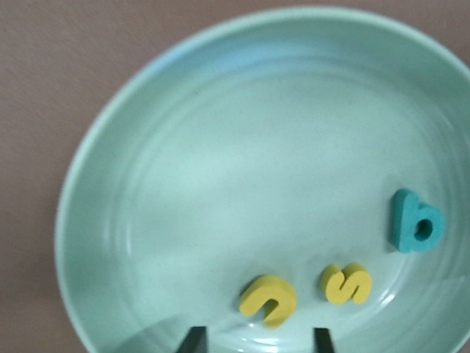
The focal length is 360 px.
- Could you tell me how far to the left or right the green plate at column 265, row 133 is from the fingers? Tell me briefly.
- Just about 0.003 meters to the right.
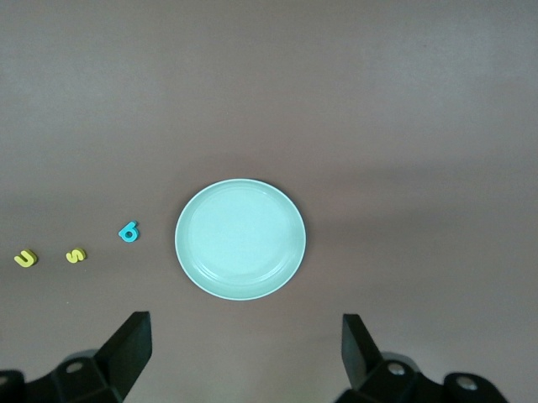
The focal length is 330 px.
- Could you tell me how far to the left or right the green plate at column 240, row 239 is from the fingers? Tell me briefly.
- Just about 0.034 meters to the left.
